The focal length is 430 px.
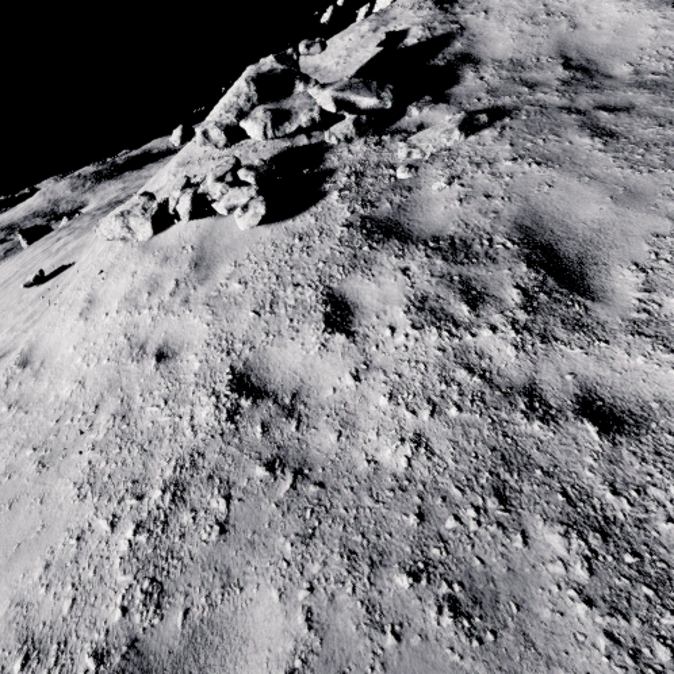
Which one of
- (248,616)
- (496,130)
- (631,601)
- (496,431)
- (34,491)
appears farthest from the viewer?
(496,130)

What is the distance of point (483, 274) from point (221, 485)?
2.75 meters

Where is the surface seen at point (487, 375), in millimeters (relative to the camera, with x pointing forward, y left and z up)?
(3099, -1113, -280)

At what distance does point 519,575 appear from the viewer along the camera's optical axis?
2.23m

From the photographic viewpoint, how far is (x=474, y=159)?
4896 mm

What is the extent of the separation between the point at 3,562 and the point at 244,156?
243 inches

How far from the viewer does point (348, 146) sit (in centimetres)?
622

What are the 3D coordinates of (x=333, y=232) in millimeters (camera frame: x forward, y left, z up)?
(4991, 23, 1209)

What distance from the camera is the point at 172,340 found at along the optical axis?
4.86m

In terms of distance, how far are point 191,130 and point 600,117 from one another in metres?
6.87

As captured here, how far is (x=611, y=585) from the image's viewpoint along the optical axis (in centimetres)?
206

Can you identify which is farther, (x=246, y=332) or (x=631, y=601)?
(x=246, y=332)

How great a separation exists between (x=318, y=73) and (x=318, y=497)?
9353mm

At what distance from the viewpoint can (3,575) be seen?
3.52 metres

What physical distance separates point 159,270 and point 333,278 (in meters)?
2.86

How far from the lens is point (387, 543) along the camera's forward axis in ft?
8.46

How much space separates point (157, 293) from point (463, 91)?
5179mm

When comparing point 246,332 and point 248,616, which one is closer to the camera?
point 248,616

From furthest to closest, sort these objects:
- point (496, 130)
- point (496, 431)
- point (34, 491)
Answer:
point (496, 130) → point (34, 491) → point (496, 431)

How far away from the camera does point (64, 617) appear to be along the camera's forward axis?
3.00 metres

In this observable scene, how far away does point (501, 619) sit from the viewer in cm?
211

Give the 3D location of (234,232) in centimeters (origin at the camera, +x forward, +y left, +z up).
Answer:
(583, 133, 139)
